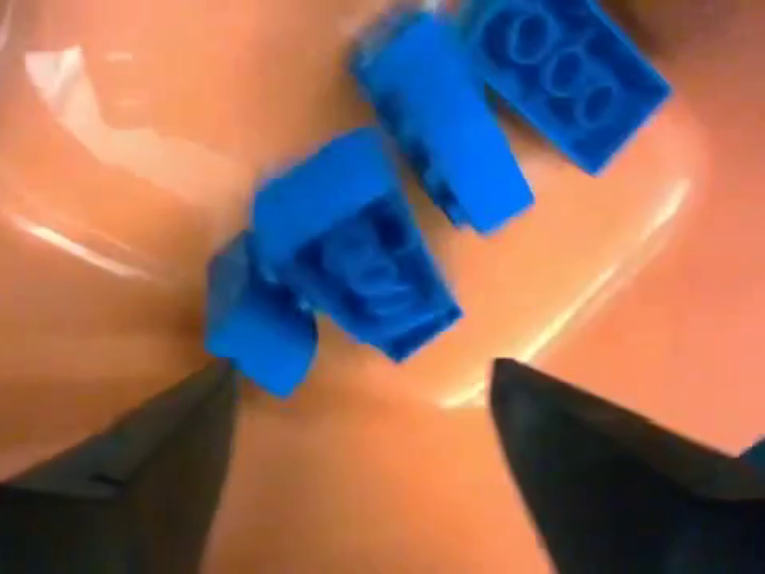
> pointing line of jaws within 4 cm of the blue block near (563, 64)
Nope.
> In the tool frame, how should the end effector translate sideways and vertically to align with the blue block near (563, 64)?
Right 5.7 cm; up 6.6 cm.
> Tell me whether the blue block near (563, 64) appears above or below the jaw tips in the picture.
Above.
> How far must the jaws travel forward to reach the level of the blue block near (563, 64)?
5.3 cm.
